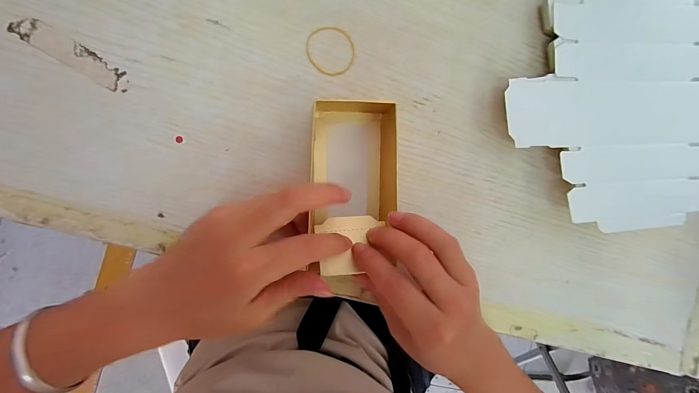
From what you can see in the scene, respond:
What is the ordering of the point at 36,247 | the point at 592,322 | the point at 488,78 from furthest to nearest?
the point at 36,247
the point at 592,322
the point at 488,78

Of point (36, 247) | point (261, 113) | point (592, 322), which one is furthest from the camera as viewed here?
point (36, 247)

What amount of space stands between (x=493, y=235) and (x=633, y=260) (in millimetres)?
146

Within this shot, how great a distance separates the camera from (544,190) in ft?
0.862

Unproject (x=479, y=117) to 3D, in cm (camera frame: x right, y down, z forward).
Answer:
(10.7, -6.5, 25.0)

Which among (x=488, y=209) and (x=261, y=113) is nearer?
(x=261, y=113)

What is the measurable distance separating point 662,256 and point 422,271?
279mm

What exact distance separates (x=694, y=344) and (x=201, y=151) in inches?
19.10

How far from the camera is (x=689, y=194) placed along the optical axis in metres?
0.270

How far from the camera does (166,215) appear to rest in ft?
0.698

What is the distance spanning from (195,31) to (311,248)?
0.562 feet

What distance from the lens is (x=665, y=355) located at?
295mm

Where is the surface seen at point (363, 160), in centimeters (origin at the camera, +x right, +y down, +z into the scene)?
(1.1, -2.8, 23.4)

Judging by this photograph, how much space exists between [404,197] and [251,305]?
13.6 cm

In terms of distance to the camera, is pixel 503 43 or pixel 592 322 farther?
pixel 592 322

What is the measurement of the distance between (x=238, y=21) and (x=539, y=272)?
1.034ft

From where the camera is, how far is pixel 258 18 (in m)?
0.217

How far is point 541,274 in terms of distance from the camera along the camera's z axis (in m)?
0.267

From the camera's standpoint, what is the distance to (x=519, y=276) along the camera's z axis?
0.266 meters

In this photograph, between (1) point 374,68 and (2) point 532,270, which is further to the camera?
(2) point 532,270

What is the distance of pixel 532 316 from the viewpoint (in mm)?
268

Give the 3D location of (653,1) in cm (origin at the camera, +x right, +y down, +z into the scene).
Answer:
(25.1, -16.1, 25.2)

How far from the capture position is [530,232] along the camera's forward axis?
0.861ft
